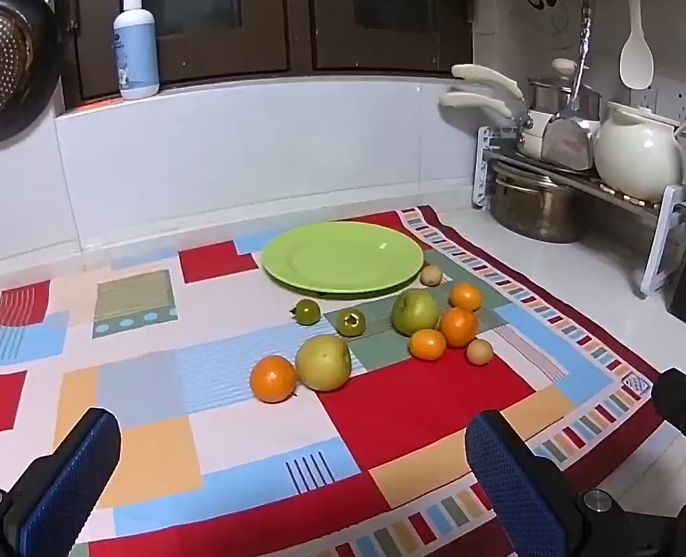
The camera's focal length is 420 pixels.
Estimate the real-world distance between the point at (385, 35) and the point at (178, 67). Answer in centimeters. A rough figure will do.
37 centimeters

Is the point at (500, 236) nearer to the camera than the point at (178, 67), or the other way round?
the point at (178, 67)

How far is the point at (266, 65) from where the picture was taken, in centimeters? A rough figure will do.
61 centimeters

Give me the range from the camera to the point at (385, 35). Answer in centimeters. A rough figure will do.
67 centimeters

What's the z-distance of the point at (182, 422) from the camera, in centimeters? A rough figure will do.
32 centimeters

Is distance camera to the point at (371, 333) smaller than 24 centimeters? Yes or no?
no

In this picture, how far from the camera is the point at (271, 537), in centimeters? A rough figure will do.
23 centimeters

